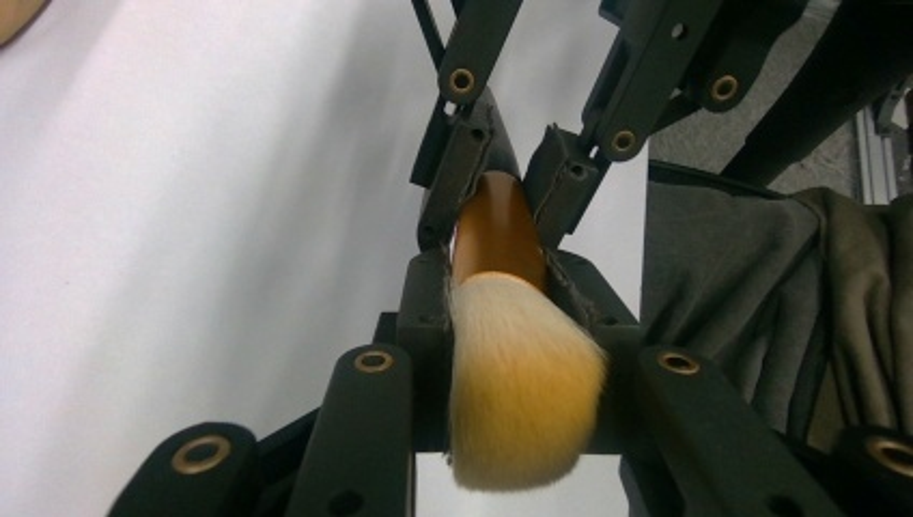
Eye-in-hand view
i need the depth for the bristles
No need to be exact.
3 inches.
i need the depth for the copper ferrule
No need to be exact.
4 inches.
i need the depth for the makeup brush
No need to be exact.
3 inches.
